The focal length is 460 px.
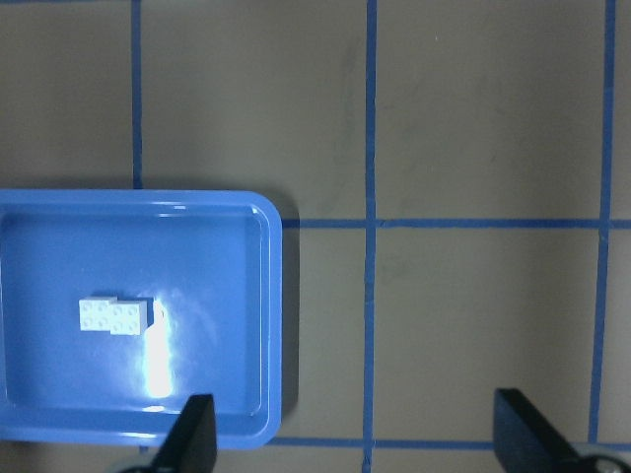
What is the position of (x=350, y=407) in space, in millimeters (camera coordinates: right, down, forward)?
(35, 184, 493)

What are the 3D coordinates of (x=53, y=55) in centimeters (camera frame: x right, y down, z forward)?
(-27.9, -19.1, 48.2)

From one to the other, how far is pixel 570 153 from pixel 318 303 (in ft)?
0.981

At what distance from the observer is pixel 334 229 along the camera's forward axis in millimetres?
480

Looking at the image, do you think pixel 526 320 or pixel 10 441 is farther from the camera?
pixel 10 441

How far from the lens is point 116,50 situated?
0.479m

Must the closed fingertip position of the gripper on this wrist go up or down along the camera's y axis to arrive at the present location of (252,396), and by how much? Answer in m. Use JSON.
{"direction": "down", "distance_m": 0.116}

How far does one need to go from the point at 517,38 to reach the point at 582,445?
0.430 metres

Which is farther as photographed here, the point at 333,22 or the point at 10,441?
the point at 10,441

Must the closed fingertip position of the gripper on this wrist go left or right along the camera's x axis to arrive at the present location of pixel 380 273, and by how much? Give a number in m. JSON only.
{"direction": "right", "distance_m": 0.054}

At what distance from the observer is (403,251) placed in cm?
47.9

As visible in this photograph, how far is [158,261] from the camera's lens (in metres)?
0.492

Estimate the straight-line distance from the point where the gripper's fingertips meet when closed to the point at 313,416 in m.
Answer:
0.363

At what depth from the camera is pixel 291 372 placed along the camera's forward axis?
1.619 ft

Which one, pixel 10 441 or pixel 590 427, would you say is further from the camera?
pixel 10 441

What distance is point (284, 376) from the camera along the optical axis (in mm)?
494

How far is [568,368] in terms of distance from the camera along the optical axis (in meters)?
0.480

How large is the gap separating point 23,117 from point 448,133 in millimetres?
449

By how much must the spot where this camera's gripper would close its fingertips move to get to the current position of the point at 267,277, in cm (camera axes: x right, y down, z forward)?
(-6.2, -1.6, 30.1)

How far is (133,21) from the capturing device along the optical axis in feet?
1.560

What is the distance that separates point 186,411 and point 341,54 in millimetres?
414

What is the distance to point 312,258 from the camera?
484 millimetres

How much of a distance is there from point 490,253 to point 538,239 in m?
0.051

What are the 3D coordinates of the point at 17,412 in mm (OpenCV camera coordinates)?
(-332, 194, 502)

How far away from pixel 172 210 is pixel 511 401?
409 millimetres
